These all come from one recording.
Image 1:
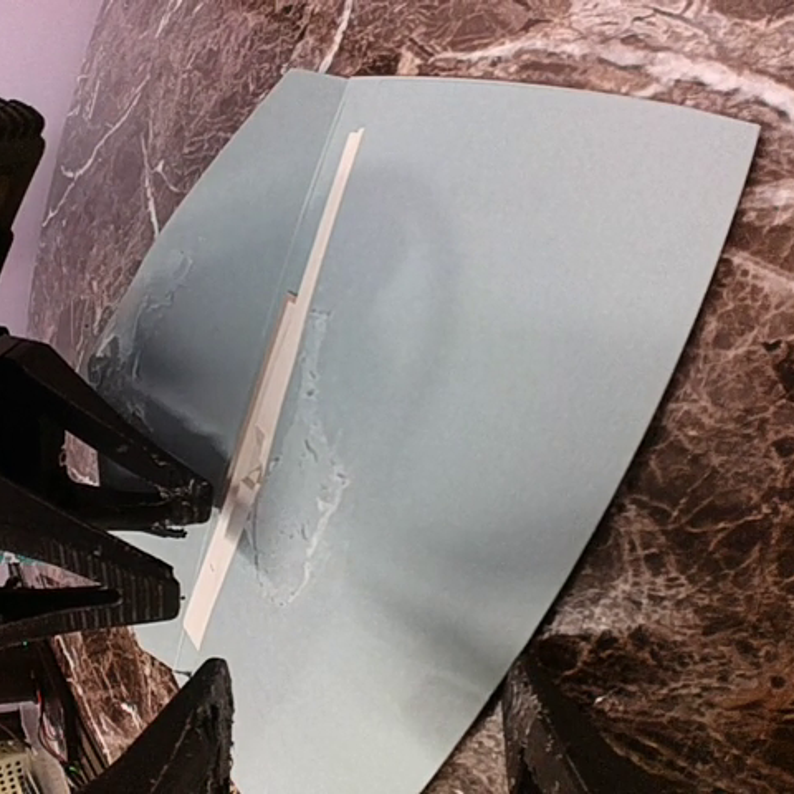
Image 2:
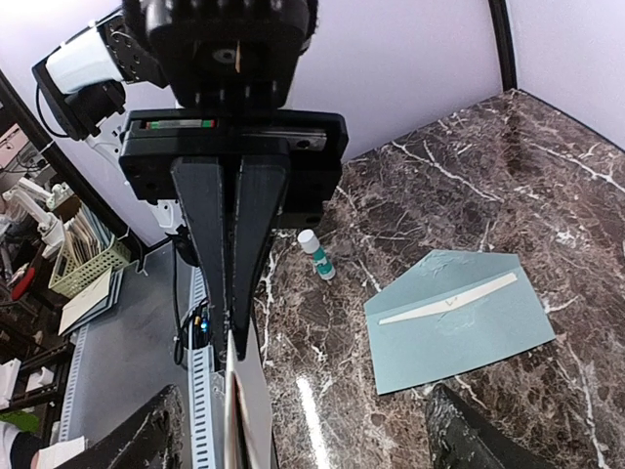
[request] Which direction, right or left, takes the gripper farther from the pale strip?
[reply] Left
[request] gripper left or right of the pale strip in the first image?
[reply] Right
